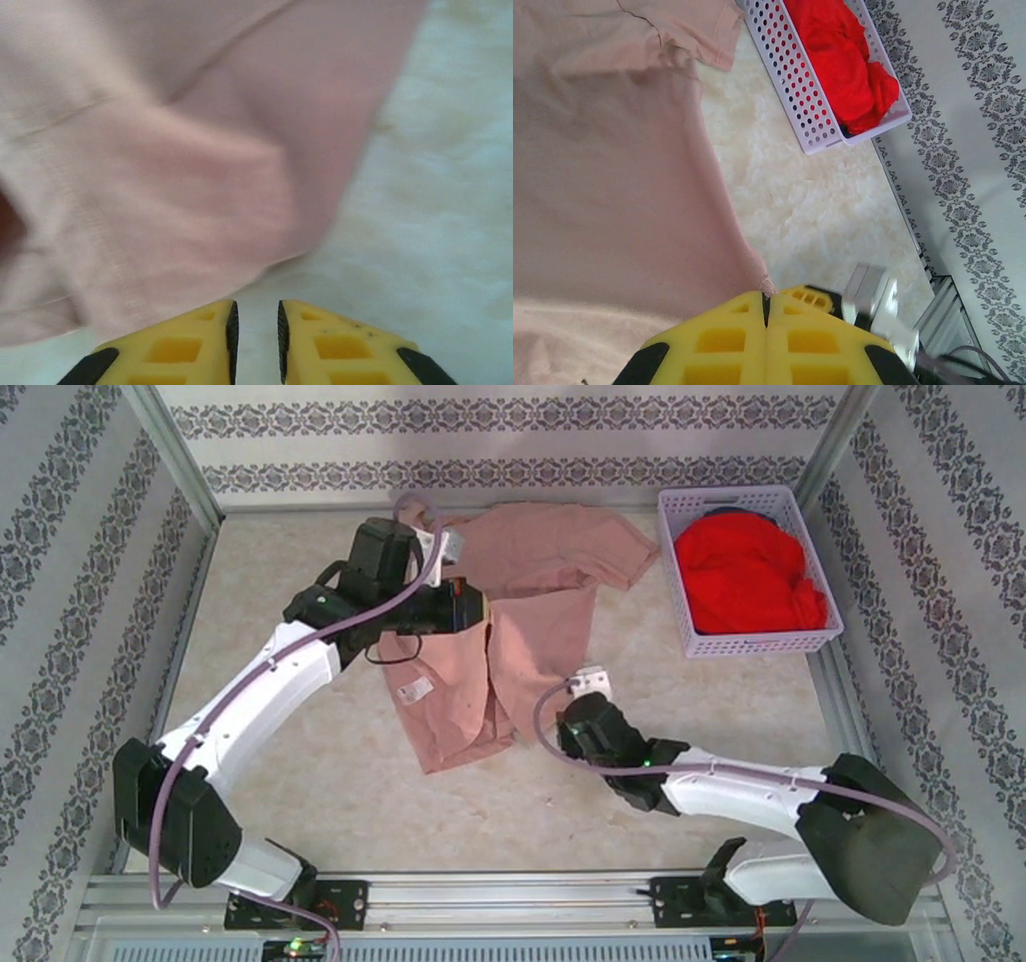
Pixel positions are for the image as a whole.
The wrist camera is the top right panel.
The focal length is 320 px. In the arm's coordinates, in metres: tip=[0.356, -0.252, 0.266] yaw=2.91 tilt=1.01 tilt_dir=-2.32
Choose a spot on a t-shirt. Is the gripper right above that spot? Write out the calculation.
T-shirt: at (609, 160)
Going straight down, the gripper lands at: (591, 312)
Offset right in the picture ≈ -0.011 m (measured parallel to the ground, though from here the point appears right of the landing spot)
Offset up in the picture ≈ 0.146 m
Picture right, in the arm's axes = (cos(yaw), sin(yaw)) = (cos(2.91), sin(2.91)) = (-0.973, 0.230)
Picture up, in the arm's axes = (-sin(yaw), cos(yaw)) = (-0.230, -0.973)
Move = offset right × picture right + offset up × picture up = -0.011 × (-0.973, 0.230) + 0.146 × (-0.230, -0.973) = (-0.023, -0.145) m
Target = tip + move = (0.356, -0.252) + (-0.023, -0.145) = (0.333, -0.397) m
Length of the move = √((-0.023)² + (-0.145)²) = 0.147 m
Lined up (within 0.02 m)? 0.147 ≥ 0.02, so no
